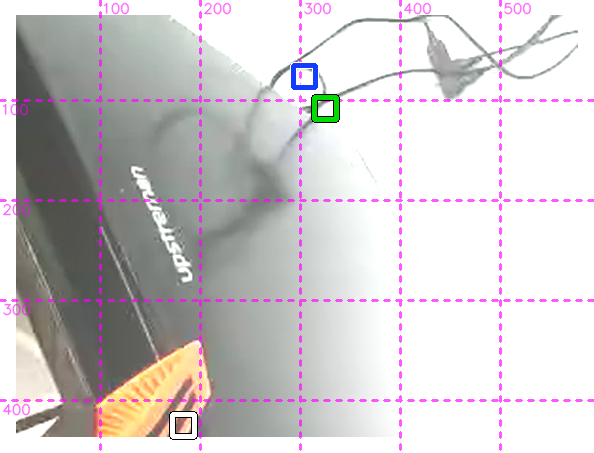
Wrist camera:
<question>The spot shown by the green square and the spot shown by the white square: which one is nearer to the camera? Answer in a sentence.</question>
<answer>The spot shown by the white square is closest.</answer>
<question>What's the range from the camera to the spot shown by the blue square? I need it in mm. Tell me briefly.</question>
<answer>1058 mm.</answer>
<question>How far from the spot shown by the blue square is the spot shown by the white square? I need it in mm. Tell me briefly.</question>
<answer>Somewhere around 980 mm.</answer>
